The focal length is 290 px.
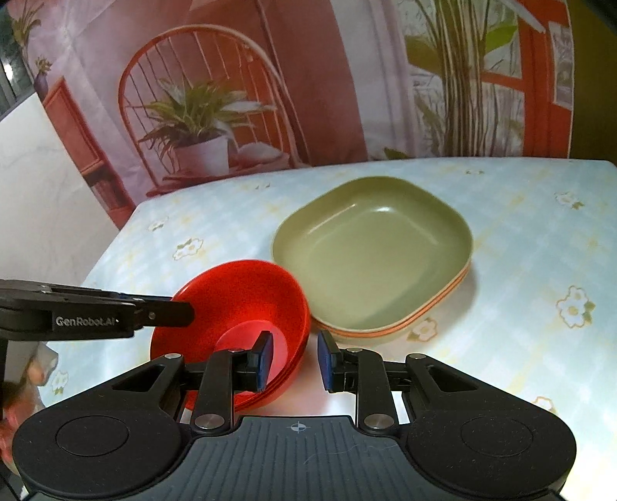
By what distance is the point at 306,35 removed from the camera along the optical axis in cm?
33.3

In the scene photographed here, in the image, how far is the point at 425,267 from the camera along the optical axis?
230mm

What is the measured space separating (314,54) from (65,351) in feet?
1.896

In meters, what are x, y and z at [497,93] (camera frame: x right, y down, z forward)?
(0.307, -0.270, 0.297)

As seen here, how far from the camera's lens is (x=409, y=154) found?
0.449 m

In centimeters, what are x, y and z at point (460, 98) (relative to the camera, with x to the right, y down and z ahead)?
(25.4, -26.5, 33.6)

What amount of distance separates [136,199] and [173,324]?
689 millimetres

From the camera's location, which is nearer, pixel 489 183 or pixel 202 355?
pixel 202 355

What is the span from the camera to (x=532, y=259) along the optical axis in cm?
20.3

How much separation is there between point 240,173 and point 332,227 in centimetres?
36.0

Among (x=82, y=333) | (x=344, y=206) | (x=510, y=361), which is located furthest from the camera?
(x=344, y=206)

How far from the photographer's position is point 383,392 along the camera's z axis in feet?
0.223

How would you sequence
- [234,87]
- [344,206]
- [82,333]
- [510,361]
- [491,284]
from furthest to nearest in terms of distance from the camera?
[234,87] > [344,206] > [491,284] > [510,361] > [82,333]

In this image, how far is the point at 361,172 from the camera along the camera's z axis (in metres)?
0.384

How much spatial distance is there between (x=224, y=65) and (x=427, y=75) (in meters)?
0.336

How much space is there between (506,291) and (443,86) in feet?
1.084

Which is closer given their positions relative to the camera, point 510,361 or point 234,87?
point 510,361

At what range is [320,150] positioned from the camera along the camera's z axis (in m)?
0.500

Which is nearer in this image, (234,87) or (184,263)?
(184,263)

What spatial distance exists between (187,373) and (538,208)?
0.365 m

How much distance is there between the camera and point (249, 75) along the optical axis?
40.6 centimetres

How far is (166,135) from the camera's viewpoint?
54.0cm

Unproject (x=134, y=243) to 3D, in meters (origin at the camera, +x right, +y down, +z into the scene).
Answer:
(-0.277, -0.044, 0.435)
